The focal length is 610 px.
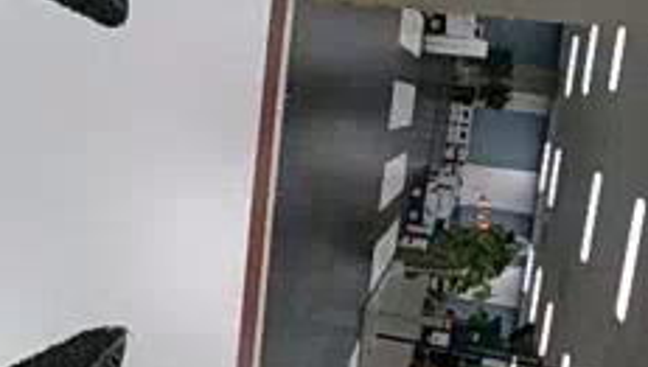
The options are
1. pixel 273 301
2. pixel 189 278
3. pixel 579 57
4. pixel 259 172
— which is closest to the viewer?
pixel 189 278

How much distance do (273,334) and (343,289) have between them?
1.819 metres

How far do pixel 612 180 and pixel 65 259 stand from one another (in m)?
7.812

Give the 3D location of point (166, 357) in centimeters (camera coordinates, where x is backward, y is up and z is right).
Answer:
(-47.4, -13.2, -11.9)

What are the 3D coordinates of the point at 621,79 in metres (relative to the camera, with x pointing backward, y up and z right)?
(-7.482, 1.331, 3.808)

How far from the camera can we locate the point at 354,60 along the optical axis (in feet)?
15.000

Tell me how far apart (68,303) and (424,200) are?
30.443ft

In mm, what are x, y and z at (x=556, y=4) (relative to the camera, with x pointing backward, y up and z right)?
(-2195, 671, 870)

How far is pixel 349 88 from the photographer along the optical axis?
456.4cm

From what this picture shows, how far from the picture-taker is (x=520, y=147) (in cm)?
1216.1

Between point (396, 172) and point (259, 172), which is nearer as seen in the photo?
point (259, 172)

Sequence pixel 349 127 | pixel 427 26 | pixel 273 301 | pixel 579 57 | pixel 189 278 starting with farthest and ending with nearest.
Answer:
1. pixel 579 57
2. pixel 427 26
3. pixel 349 127
4. pixel 273 301
5. pixel 189 278

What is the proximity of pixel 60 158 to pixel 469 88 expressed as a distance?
1267.6 cm

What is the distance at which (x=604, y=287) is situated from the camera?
6804 mm

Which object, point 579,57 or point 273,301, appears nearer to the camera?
point 273,301

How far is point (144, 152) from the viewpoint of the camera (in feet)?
1.327

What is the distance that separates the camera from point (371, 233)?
6331 mm

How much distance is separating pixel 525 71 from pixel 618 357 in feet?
24.866

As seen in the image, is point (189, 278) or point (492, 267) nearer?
point (189, 278)

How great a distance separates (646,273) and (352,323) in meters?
2.823

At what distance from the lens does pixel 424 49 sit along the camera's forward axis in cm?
852.7

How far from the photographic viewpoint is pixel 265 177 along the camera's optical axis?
10.156 feet

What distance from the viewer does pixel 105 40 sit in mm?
349
